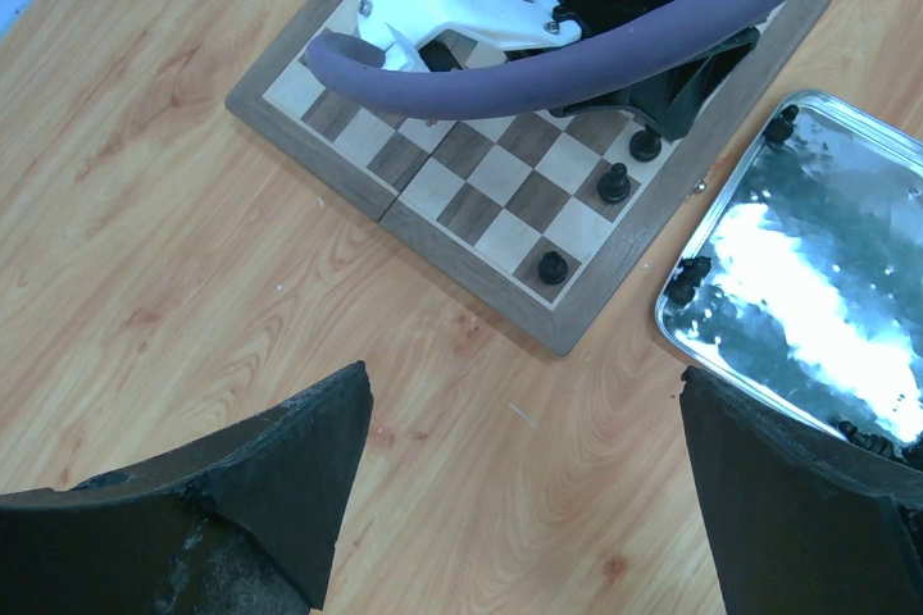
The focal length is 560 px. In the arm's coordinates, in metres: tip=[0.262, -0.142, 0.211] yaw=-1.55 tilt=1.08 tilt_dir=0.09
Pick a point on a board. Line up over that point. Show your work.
Board: pixel (477, 188)
Going straight down, the gripper lands at: (565, 400)
Offset right in the picture ≈ -0.053 m
Offset up in the picture ≈ 0.128 m
Picture right, in the arm's axes = (cos(yaw), sin(yaw)) = (cos(-1.55), sin(-1.55)) = (0.021, -1.000)
Picture up, in the arm's axes = (-sin(yaw), cos(yaw)) = (1.000, 0.021)
Move = offset right × picture right + offset up × picture up = -0.053 × (0.021, -1.000) + 0.128 × (1.000, 0.021) = (0.127, 0.056) m
New position = tip + move = (0.262, -0.142) + (0.127, 0.056) = (0.389, -0.086) m
Distance to move = √(0.127² + 0.056²) = 0.139 m
Lined up before moving (within 0.02 m)? 0.139 ≥ 0.02, so no
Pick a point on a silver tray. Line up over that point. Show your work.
Silver tray: pixel (877, 255)
Going straight down, the gripper lands at: (565, 400)
Offset right in the picture ≈ 0.192 m
Offset up in the picture ≈ 0.090 m
Picture right, in the arm's axes = (cos(yaw), sin(yaw)) = (cos(-1.55), sin(-1.55)) = (0.021, -1.000)
Picture up, in the arm's axes = (-sin(yaw), cos(yaw)) = (1.000, 0.021)
Move = offset right × picture right + offset up × picture up = 0.192 × (0.021, -1.000) + 0.090 × (1.000, 0.021) = (0.094, -0.190) m
New position = tip + move = (0.262, -0.142) + (0.094, -0.190) = (0.356, -0.332) m
Distance to move = √(0.094² + (-0.190)²) = 0.212 m
Lined up before moving (within 0.02 m)? 0.212 ≥ 0.02, so no
